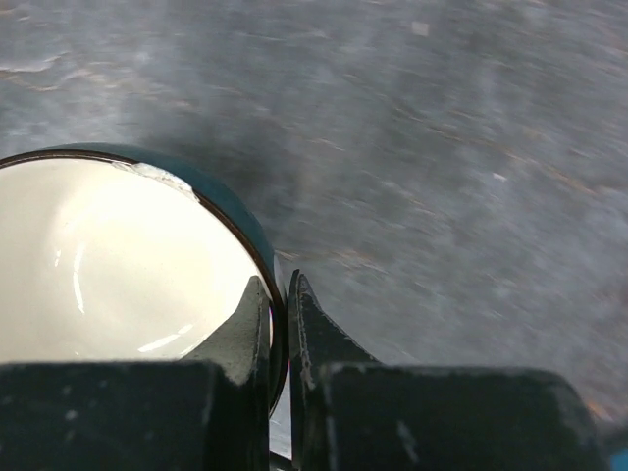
Prompt: How far is the dark bowl at column 78, row 275 from me, looking through this camera?
Response: Estimated at 0.142 m.

Prompt: Camera-to-point column 579, row 79 range?
Response: Close to 0.205 m.

Prompt: Distance between point column 109, row 59 and point column 180, row 321 please
Response: About 0.114 m apart.

Prompt: Looking at this photo, is point column 0, row 123 or point column 395, row 446 farther from where the picture was taken?
Response: Point column 0, row 123 sits farther back.

Prompt: From the camera, how far is point column 3, row 116?
Response: 0.172 m or so.

